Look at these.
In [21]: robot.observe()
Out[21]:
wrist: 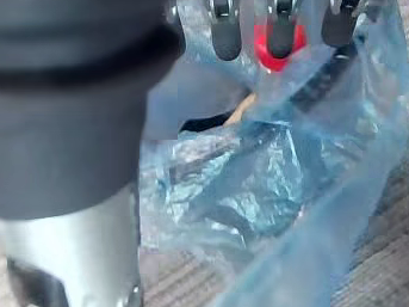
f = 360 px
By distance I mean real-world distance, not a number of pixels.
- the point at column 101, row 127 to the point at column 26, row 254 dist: 1 inch
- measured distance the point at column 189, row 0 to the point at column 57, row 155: 6 inches
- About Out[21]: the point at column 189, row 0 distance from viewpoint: 8 inches
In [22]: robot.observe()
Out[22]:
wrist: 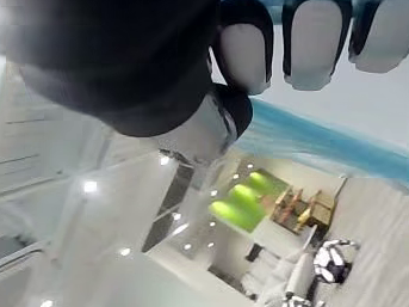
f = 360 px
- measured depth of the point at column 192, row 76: 3 inches
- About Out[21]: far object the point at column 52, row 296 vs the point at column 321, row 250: The point at column 321, row 250
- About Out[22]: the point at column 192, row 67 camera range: 3 inches
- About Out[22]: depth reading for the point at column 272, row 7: 4 inches
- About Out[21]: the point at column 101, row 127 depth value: 2 inches
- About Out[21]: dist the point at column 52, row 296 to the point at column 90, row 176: 1 inch
